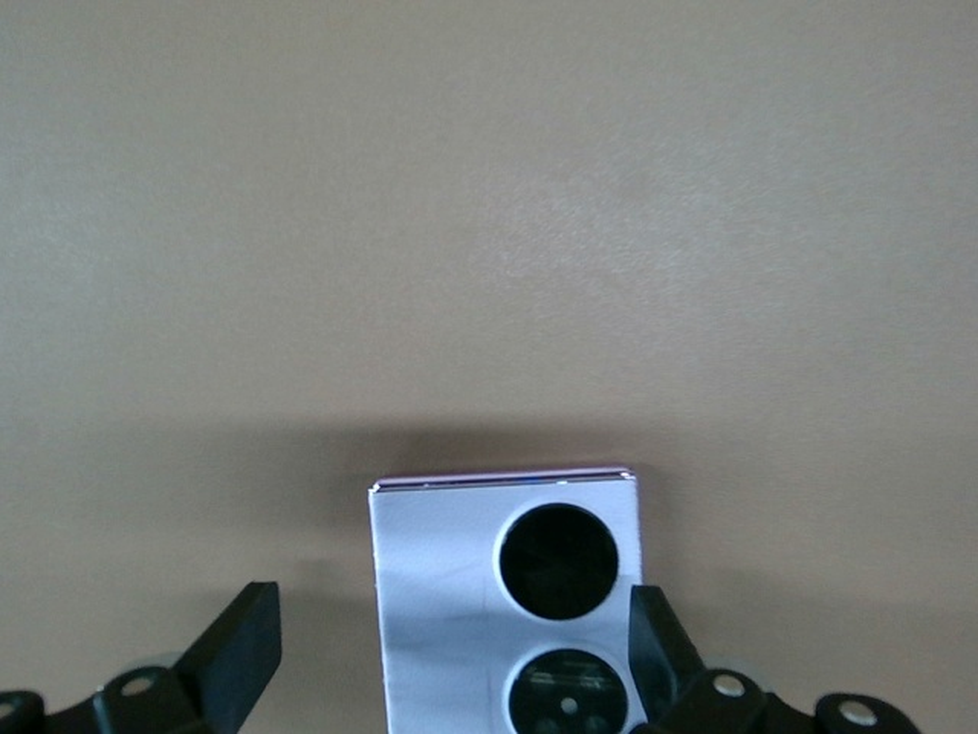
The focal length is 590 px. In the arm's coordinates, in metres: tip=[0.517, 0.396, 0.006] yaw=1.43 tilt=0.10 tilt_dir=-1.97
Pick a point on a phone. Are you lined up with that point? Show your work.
Phone: pixel (442, 595)
Spot straight below the gripper: (456, 597)
Gap right in the image ≈ -0.003 m
Gap up in the image ≈ 0.003 m
Image right, in the arm's axes = (cos(yaw), sin(yaw)) = (cos(1.43), sin(1.43)) = (0.140, 0.990)
Image up, in the arm's axes = (-sin(yaw), cos(yaw)) = (-0.990, 0.140)
Move = gap right × image right + gap up × image up = -0.003 × (0.140, 0.990) + 0.003 × (-0.990, 0.140) = (-0.003, -0.003) m
Goal = tip + move = (0.517, 0.396) + (-0.003, -0.003) = (0.514, 0.393) m
Distance to move = √((-0.003)² + (-0.003)²) = 0.004 m
Lined up (within 0.02 m)? 0.004 < 0.02, so yes
